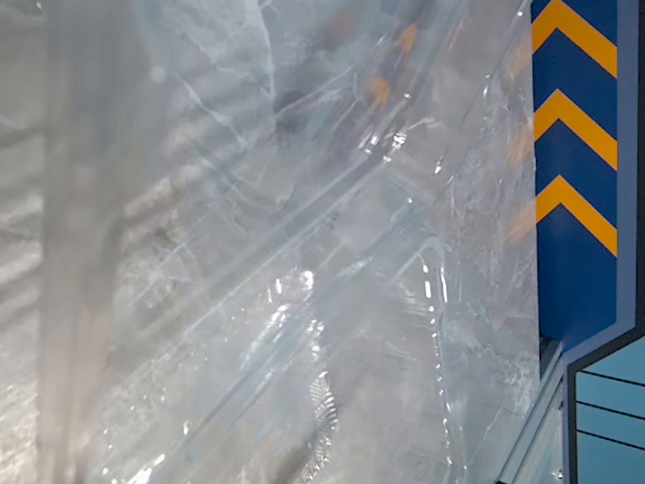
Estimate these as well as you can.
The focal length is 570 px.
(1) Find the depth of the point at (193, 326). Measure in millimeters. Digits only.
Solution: 197
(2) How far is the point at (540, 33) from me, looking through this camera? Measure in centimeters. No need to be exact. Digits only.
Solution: 59
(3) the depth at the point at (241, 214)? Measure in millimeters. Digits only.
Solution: 214
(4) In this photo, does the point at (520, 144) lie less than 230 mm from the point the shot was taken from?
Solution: no
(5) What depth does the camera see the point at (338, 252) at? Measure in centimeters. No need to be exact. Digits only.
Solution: 27
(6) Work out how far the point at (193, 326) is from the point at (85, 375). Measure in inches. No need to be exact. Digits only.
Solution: 2
